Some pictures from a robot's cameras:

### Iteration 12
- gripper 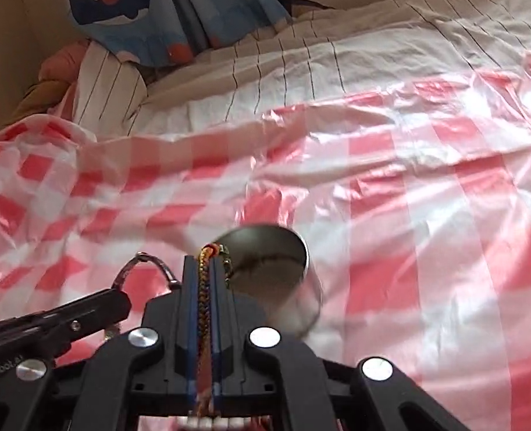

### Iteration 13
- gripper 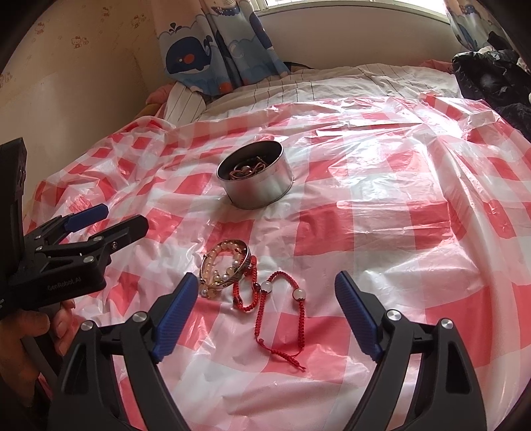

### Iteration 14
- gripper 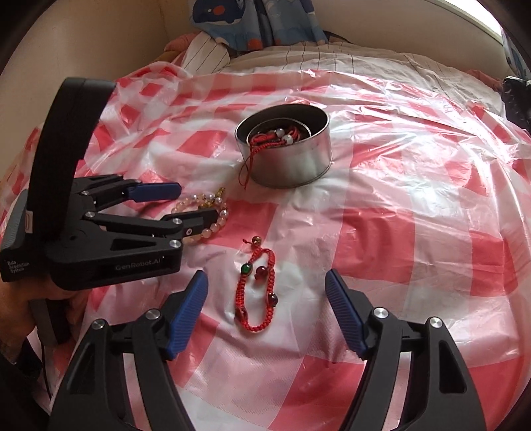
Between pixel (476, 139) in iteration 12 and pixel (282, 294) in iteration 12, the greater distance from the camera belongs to pixel (476, 139) in iteration 12.
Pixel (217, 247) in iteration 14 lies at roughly 15.7 cm from the camera.
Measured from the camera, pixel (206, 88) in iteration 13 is 75.1 cm away.
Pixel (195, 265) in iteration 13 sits 21.2 cm from the camera.
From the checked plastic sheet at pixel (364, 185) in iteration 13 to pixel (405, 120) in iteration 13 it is 24.5 cm.
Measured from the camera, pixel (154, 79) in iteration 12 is 84.1 cm away.
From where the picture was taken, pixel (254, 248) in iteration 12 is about 31.4 cm away.
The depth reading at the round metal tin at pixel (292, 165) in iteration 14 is 17.7 cm.
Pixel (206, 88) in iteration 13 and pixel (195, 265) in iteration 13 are 86.6 cm apart.
